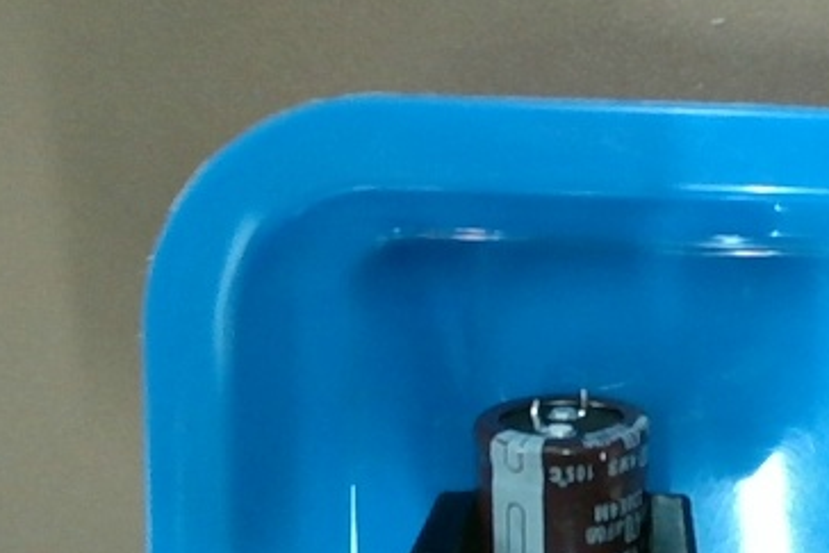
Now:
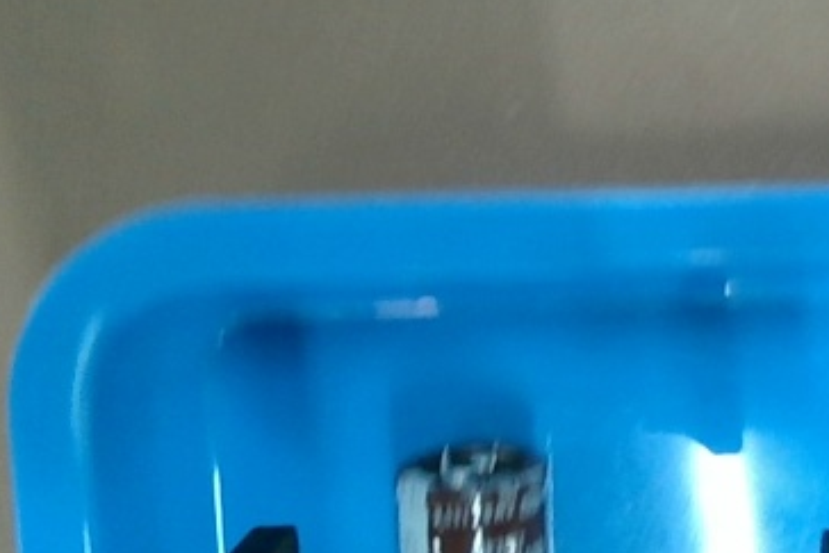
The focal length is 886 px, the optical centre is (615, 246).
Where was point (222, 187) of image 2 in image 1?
[378, 89]
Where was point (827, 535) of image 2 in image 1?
on the gripper
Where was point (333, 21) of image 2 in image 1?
out of view
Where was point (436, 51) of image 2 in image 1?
out of view
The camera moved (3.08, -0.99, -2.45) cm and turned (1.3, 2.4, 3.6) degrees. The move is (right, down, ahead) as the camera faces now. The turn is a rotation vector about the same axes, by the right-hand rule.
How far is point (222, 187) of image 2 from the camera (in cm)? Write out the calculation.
In image 1: (378, 89)
Lens distortion: small
Without the rotation = (378, 89) rotated by (-1.3, -2.4, -3.6) degrees = (330, 124)
Shift in x = 330 - 222 = 108 px
Pixels from centre = 330 - 615 = -285 px
Depth = (focal length · move right - pixels from centre · move ahead) / shift = (886 · 3.08 - (-285) · (-2.45)) / 108 = (2728.88 - 698.25) / 108 = 2030.63 / 108 = 18.8 cm
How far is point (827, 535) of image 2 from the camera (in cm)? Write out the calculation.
In image 1: it moves with the camera, so can't triangulate
Depth by eye ≈ 14.8 cm
